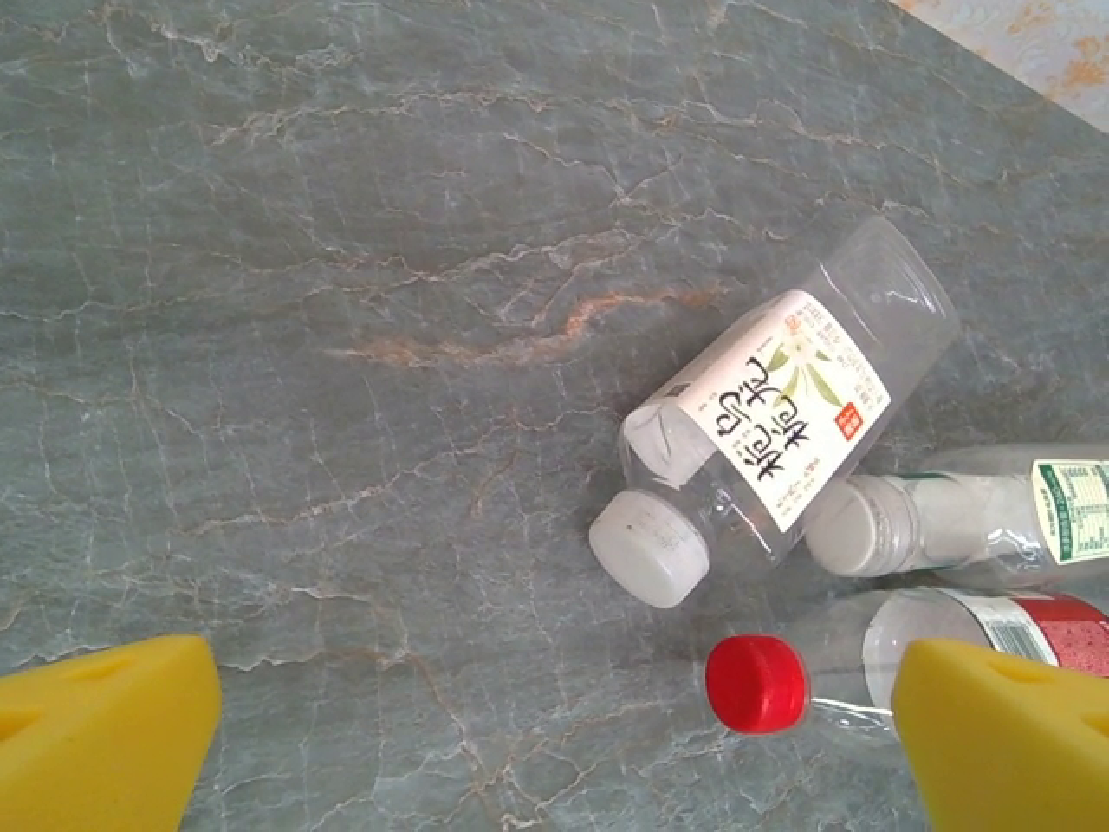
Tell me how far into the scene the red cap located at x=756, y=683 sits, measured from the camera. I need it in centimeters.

22.0cm

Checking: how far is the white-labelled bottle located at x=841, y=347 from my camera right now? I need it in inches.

10.3in

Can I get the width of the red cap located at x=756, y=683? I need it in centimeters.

3.4cm

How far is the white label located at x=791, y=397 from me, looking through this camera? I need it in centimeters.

24.6cm

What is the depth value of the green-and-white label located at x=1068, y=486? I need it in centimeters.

28.2cm

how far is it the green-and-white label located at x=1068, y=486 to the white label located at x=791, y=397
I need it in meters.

0.140m

